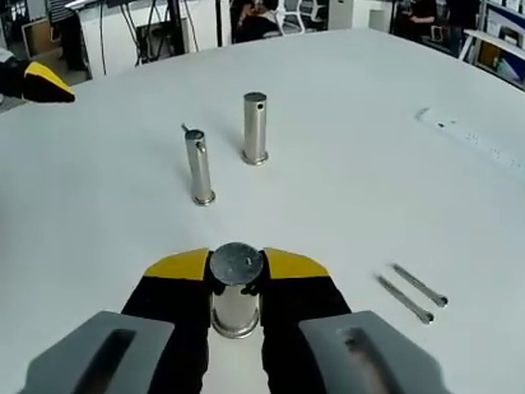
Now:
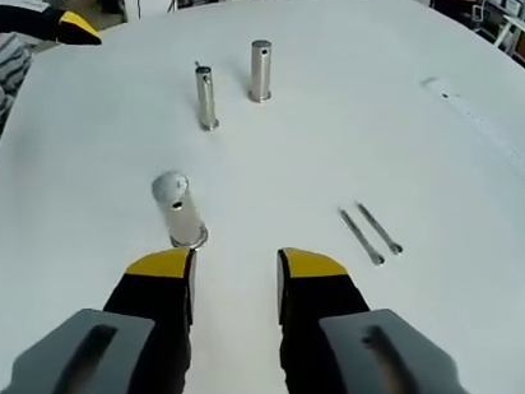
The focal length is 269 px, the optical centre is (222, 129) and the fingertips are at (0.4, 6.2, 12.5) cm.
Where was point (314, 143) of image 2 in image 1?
[327, 204]
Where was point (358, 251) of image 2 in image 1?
[403, 313]
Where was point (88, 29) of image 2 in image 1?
[58, 83]
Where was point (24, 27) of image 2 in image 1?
out of view
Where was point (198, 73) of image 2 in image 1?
[188, 139]
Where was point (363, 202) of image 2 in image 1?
[397, 261]
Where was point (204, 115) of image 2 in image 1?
[198, 188]
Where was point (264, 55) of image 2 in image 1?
[260, 110]
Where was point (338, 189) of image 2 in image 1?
[367, 252]
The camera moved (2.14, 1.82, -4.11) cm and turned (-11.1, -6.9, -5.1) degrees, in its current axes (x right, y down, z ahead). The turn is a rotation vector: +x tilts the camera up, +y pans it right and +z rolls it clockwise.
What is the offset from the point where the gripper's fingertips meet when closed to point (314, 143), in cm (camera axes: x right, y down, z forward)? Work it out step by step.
In image 1: (327, 204)
Lens distortion: too large to triangulate
Depth by eye ≈ 23.6 cm
Right of the camera ≈ 8.4 cm
Down from the camera ≈ 1.3 cm
From the fingertips = (right, down, depth) - fingertips = (8.4, 1.3, 23.6) - (0.4, 6.2, 12.5) = (8.0, -4.9, 11.1) cm
Between the fingers? no
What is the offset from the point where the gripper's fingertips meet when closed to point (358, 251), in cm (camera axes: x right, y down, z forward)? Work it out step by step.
In image 1: (403, 313)
Lens distortion: too large to triangulate
Depth by eye ≈ 15.7 cm
Right of the camera ≈ 9.6 cm
Down from the camera ≈ 8.6 cm
From the fingertips = (right, down, depth) - fingertips = (9.6, 8.6, 15.7) - (0.4, 6.2, 12.5) = (9.2, 2.4, 3.2) cm
Between the fingers? no
